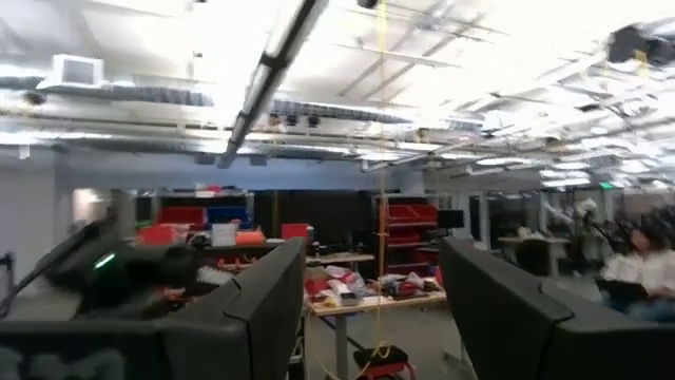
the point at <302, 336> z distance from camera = 2.27 m
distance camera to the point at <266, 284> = 0.07 m
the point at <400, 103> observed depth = 4.83 m
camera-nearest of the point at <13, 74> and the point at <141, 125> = the point at <13, 74>
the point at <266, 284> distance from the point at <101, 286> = 0.38 m
